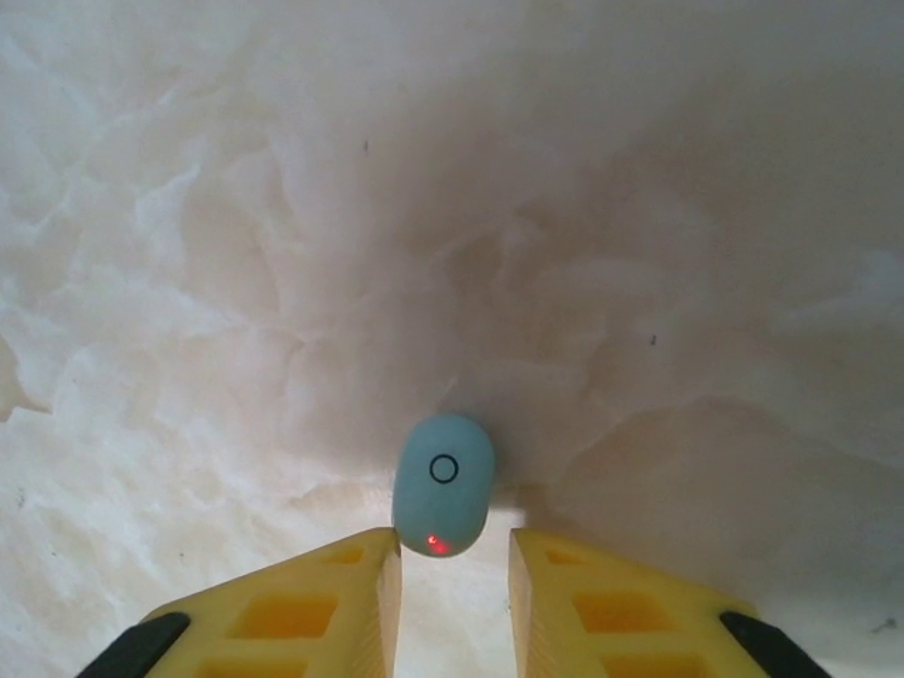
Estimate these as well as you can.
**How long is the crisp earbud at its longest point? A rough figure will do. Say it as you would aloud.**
Two centimetres.

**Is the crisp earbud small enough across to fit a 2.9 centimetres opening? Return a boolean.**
True

